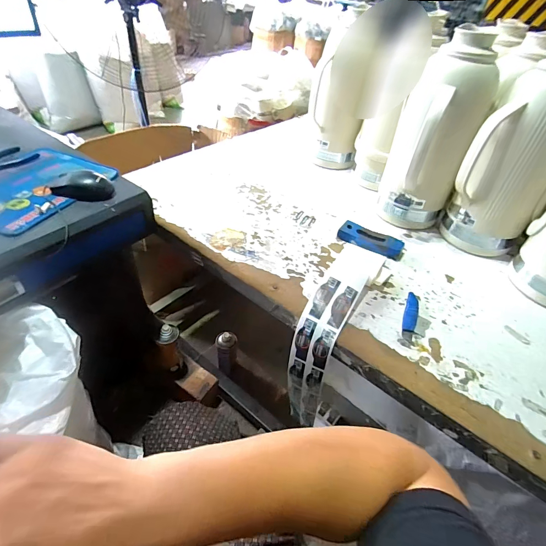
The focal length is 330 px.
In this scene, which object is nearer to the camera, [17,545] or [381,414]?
[17,545]

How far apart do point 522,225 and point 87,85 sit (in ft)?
8.785

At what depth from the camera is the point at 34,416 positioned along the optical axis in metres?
0.479

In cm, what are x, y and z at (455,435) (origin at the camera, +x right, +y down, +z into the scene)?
(25.6, 22.7, 46.0)

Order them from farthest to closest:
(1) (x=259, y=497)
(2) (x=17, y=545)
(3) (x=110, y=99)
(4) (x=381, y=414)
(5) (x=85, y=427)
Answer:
(3) (x=110, y=99)
(4) (x=381, y=414)
(5) (x=85, y=427)
(1) (x=259, y=497)
(2) (x=17, y=545)

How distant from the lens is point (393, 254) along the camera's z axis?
2.205 feet

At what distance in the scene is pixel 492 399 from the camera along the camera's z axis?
46.6 centimetres

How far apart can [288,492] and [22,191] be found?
66.9 cm

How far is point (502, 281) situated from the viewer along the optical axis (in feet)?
2.141

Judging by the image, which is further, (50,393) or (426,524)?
(50,393)

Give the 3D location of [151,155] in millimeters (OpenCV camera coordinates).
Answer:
(-493, -475, 1327)

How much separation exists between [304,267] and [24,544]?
541 millimetres

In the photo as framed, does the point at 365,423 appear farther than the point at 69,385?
Yes

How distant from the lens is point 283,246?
2.253ft

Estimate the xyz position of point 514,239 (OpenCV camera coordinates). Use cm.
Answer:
(51.1, -7.0, 69.5)

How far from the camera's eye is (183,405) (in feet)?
1.747

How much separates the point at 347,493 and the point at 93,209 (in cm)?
58.9

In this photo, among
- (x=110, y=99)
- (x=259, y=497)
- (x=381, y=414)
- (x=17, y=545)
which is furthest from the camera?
(x=110, y=99)

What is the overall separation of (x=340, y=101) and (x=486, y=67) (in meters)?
0.374

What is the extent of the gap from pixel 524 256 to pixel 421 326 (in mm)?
282

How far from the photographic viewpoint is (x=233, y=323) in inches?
55.95

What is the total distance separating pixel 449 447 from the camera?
64.3 centimetres

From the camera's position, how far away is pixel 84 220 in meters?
0.575
